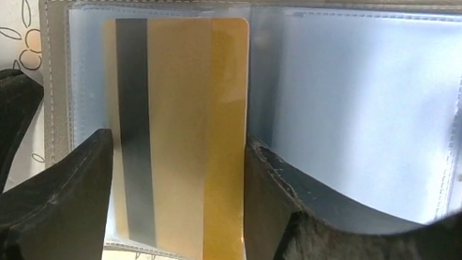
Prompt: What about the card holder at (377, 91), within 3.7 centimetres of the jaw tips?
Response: No.

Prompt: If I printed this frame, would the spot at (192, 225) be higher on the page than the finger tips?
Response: No.

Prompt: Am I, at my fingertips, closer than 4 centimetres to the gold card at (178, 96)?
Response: Yes.

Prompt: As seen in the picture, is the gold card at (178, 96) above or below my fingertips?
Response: Above.

